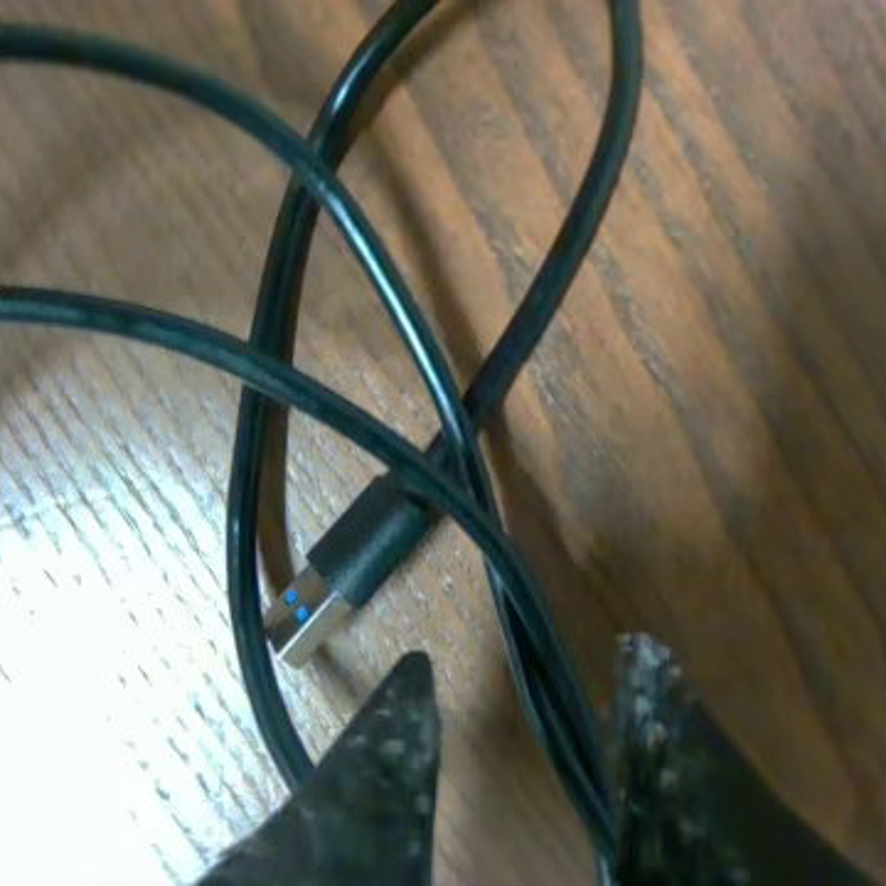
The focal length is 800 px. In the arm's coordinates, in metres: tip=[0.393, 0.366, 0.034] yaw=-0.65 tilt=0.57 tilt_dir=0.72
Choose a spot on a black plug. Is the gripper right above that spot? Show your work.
Black plug: pixel (338, 586)
Spot straight below the gripper: (478, 680)
Error right in the image ≈ -0.022 m
Error up in the image ≈ 0.016 m
Image right, in the arm's axes = (cos(yaw), sin(yaw)) = (cos(-0.65), sin(-0.65)) = (0.796, -0.605)
Image up, in the arm's axes = (-sin(yaw), cos(yaw)) = (0.605, 0.796)
Move = error right × image right + error up × image up = -0.022 × (0.796, -0.605) + 0.016 × (0.605, 0.796) = (-0.008, 0.026) m
Goal = tip + move = (0.393, 0.366) + (-0.008, 0.026) = (0.385, 0.392) m
Length of the move = √((-0.008)² + 0.026²) = 0.027 m
Lined up (within 0.02 m)? 0.027 ≥ 0.02, so no
